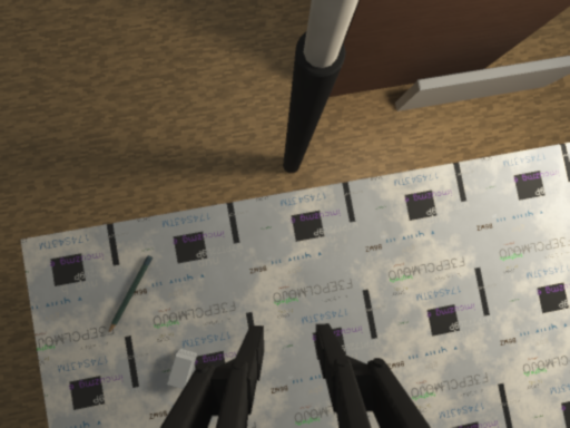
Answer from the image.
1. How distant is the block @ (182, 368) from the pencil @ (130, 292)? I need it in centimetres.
~15.3 centimetres.
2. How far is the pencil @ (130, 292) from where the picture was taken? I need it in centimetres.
~41.0 centimetres.
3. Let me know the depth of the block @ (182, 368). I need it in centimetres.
~39.7 centimetres.
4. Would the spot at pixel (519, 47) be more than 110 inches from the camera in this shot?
No.
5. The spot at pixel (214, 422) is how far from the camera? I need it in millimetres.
~417 millimetres.
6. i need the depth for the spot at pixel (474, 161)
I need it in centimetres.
~45.0 centimetres.
